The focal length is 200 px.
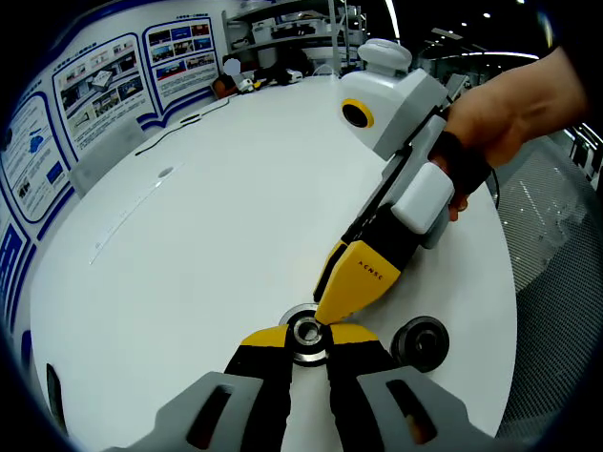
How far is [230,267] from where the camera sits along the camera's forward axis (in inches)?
7.09

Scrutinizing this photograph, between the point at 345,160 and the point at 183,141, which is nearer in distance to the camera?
the point at 345,160

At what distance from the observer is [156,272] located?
18.3 centimetres

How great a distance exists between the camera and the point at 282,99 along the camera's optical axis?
63.9cm

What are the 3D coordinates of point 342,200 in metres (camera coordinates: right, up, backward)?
(0.046, 0.029, -0.225)

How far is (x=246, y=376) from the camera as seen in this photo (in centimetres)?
5.9

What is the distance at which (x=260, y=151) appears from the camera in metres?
0.336

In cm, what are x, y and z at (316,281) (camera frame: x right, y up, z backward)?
(1.2, -4.6, -16.2)

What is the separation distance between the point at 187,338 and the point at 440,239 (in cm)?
25.7

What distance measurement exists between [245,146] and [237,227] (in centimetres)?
21.9

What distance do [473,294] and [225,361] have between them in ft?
0.720

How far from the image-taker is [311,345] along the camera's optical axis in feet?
0.360

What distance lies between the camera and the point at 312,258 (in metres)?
0.178

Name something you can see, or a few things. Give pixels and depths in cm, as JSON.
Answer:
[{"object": "wheel", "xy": [307, 328], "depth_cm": 12.2}]

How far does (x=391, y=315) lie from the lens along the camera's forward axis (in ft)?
0.439

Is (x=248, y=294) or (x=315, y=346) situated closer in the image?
(x=315, y=346)

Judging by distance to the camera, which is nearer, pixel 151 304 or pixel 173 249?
pixel 151 304

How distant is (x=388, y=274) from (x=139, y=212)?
37.3 centimetres
